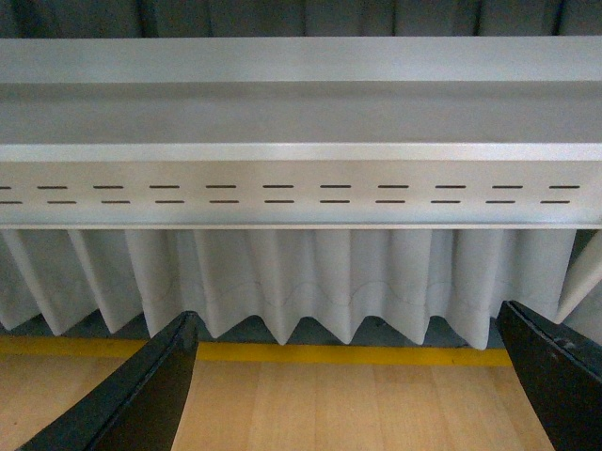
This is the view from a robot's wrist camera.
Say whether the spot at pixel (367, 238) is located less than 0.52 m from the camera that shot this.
Nope.
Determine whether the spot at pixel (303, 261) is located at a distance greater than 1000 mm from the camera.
Nope.
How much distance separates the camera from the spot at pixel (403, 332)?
I'd estimate 72.3 cm.
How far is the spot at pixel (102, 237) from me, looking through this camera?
About 75.1 cm from the camera.
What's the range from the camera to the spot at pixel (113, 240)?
I'd estimate 77.0 cm.
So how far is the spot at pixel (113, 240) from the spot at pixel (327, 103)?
I'd say 54.0 cm.
